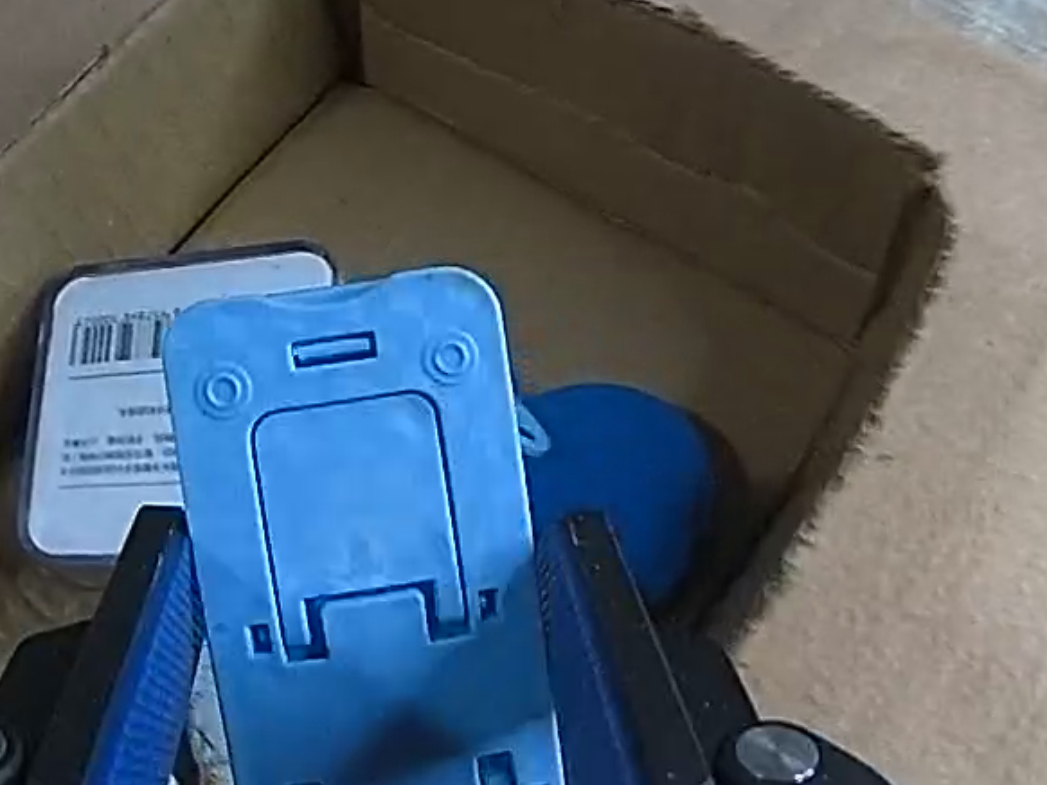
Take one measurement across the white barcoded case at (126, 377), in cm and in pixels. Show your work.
True span ≈ 7.5 cm
Edge pixels: (16, 533), (218, 250)
Apparent span = √((218 − 16)² + (533 − 250)²) = 348 px
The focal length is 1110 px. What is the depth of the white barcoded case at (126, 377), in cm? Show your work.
Depth = focal length × true span / apparent span = 1110 × 7.5 / 348 = 23.9 cm
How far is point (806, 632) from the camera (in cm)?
20.6
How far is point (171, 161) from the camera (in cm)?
26.3
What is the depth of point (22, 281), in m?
0.243
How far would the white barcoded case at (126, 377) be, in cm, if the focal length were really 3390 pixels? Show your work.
Depth = focal length × true span / apparent span = 3390 × 7.5 / 348 = 73.1 cm
